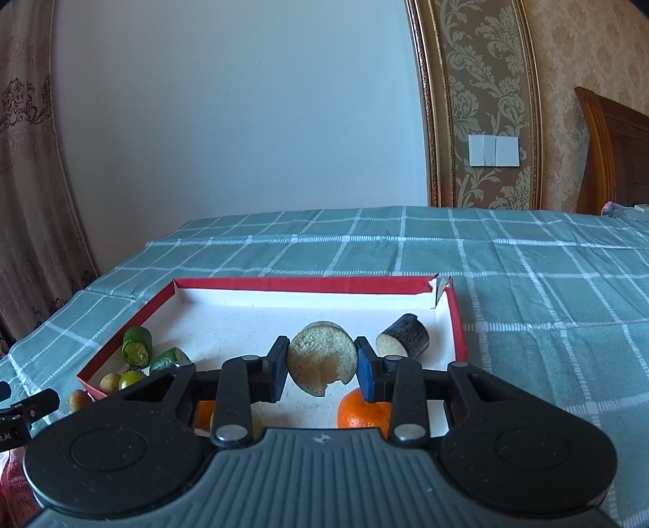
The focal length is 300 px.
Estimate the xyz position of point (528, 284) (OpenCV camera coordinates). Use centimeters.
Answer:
(24.9, 1.6, 30.4)

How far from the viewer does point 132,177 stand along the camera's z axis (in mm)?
847

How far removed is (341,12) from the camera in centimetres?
60.9

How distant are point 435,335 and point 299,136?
0.71 metres

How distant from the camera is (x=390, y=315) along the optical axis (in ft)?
0.96

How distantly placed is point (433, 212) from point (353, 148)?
34.7cm

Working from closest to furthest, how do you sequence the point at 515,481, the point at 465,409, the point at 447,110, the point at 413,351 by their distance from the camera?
the point at 515,481 → the point at 465,409 → the point at 413,351 → the point at 447,110

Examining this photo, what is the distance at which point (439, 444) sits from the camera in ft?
0.17

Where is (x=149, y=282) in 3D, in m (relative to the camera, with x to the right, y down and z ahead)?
(-0.285, 0.018, 0.446)

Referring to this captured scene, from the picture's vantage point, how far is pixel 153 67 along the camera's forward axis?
27.20 inches

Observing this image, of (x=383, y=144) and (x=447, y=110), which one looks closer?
(x=447, y=110)

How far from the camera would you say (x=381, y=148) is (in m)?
0.78

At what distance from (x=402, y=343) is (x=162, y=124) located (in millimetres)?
946

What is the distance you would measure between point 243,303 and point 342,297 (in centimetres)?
11.7

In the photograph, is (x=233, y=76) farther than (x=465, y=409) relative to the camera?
Yes

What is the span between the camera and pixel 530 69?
0.59 metres

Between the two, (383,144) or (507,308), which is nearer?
(507,308)

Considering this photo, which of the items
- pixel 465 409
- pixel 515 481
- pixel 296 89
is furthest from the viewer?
pixel 296 89

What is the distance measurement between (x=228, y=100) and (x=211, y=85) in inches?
3.08

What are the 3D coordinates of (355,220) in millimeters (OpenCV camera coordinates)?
(64, -96, 570)

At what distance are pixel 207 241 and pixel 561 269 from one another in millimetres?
613

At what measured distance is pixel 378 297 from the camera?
30.3cm

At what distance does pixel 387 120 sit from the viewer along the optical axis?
741 mm
